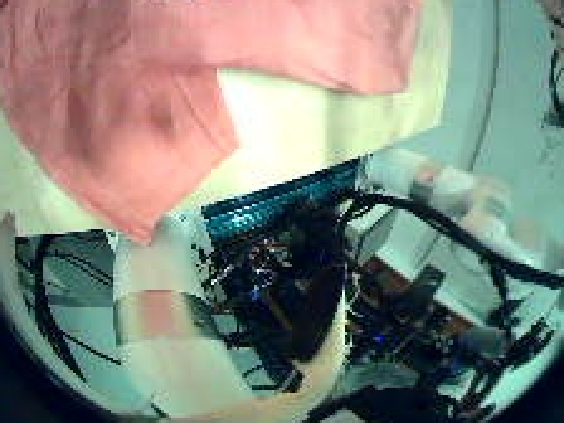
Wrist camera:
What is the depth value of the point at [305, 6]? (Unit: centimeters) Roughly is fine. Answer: Approximately 10 centimeters.
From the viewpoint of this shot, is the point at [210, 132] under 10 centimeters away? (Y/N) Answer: N.
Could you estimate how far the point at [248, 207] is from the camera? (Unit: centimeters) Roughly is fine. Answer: Approximately 30 centimeters.
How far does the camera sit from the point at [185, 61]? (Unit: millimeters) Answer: Approximately 98 millimeters.
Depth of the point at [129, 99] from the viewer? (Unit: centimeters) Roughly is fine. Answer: Approximately 10 centimeters.
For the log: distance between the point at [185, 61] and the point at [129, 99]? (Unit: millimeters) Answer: Approximately 54 millimeters.
